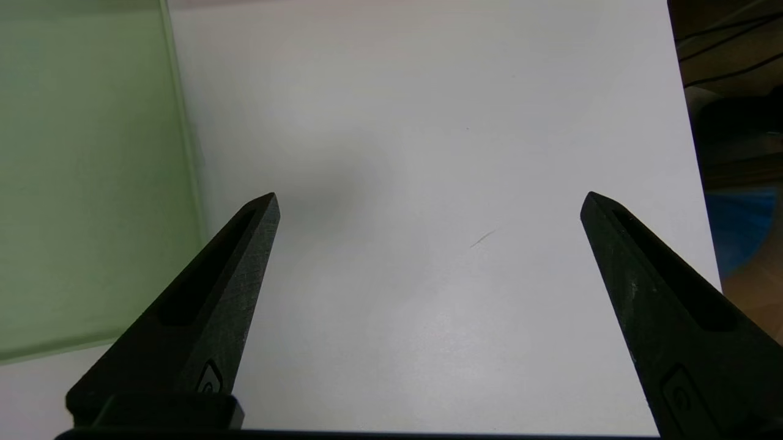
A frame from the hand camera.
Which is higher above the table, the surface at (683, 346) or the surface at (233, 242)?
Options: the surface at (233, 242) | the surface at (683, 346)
the surface at (683, 346)
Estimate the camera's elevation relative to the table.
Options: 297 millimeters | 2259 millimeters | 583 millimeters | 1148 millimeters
297 millimeters
